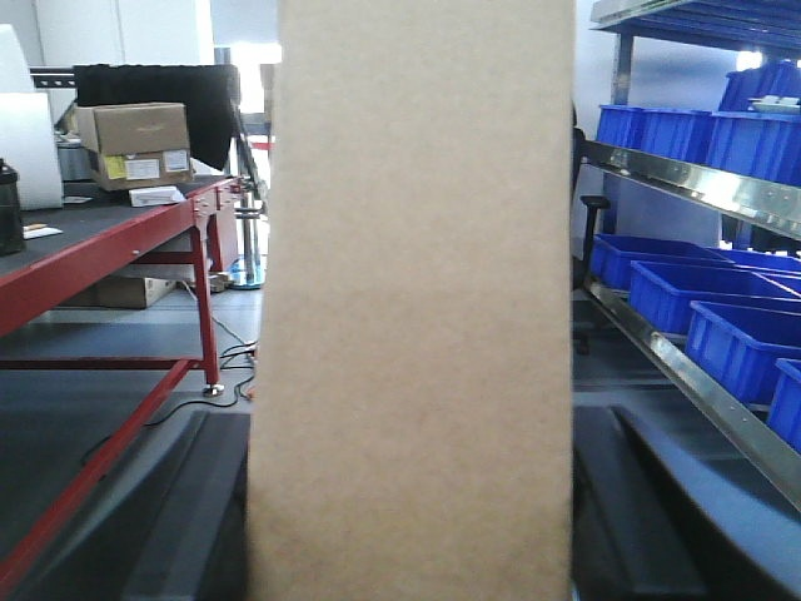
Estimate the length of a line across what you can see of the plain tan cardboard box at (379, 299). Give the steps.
Physical size ≈ 4.2 cm
Opposite edges: (264, 299), (570, 301)
Size in pixels = √((570 − 264)² + (301 − 299)²) = 306 px
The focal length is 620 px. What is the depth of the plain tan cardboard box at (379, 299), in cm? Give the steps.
Depth = focal length × physical size ÷ size in pixels = 620 × 4.2 ÷ 306 = 8.5 cm
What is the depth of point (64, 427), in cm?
232.4
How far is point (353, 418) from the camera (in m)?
0.08
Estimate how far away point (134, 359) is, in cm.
263.6
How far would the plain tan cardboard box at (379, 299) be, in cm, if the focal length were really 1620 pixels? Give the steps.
Depth = focal length × physical size ÷ size in pixels = 1620 × 4.2 ÷ 306 = 22.2 cm
